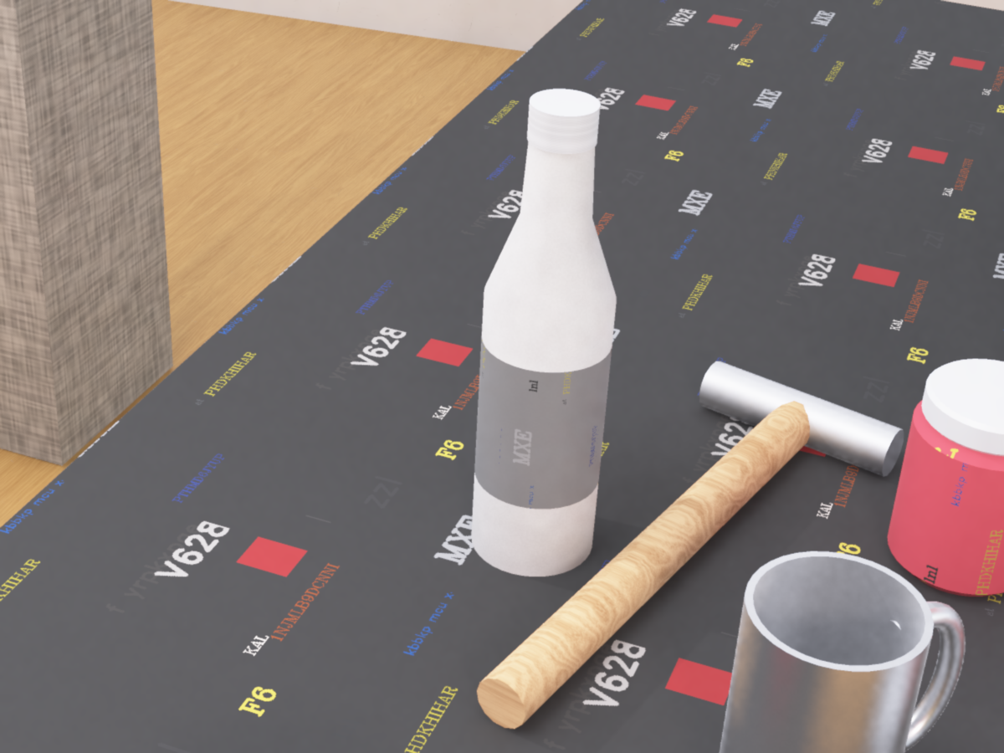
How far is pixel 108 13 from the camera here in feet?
5.963

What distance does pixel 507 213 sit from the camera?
114.8 centimetres

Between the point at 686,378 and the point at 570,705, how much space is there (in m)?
0.289

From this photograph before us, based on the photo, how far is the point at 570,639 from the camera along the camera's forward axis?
2.418 ft

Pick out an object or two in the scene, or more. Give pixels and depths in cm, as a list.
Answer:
- bottle [545,356]: 74.7 cm

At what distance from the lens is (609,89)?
1.351 metres

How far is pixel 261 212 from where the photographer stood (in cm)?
253.7

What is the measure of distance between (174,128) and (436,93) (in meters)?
0.473

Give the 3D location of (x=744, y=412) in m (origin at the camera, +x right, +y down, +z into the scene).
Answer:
(0.133, 0.020, 0.925)

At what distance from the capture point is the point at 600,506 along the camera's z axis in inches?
33.99

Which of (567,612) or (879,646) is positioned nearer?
(879,646)

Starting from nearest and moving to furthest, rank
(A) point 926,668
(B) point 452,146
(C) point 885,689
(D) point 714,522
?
(C) point 885,689 → (A) point 926,668 → (D) point 714,522 → (B) point 452,146

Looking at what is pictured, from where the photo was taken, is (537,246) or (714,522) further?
(714,522)

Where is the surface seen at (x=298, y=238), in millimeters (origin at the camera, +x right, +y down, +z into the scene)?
(-298, -201, 2471)

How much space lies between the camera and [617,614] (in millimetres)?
762

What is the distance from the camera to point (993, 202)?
1204 mm

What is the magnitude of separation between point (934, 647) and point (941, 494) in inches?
2.81

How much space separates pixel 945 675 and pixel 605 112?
2.355 feet
